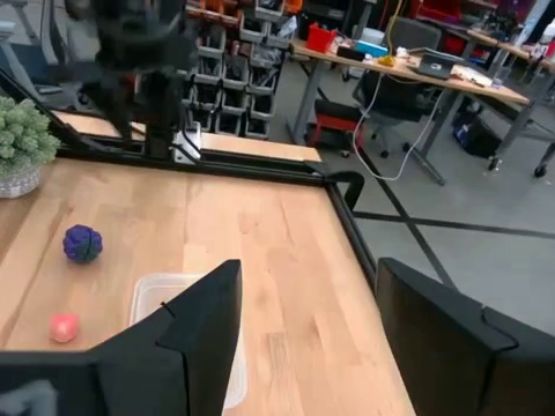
Question: How far forward until the jaws are level with the pink fruit? Use inches.
Answer: 9.9 inches

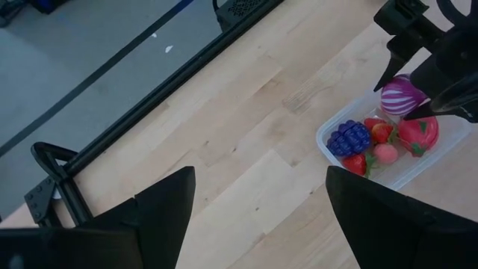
Question: How far forward until the jaws are level with the red strawberry at (359, 163)? Use inches.
Answer: 8.1 inches

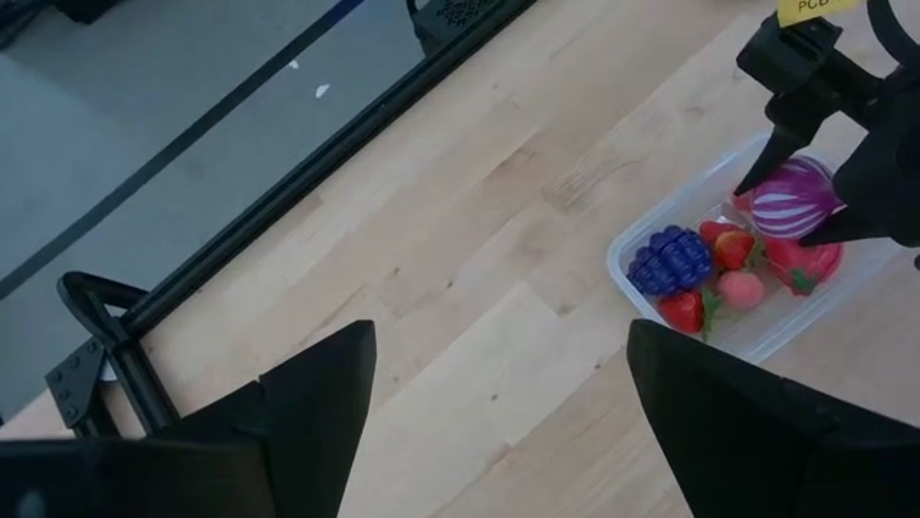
Question: How far forward until the jaws are level with the red strawberry at (733, 246)? Use inches.
Answer: 8.6 inches

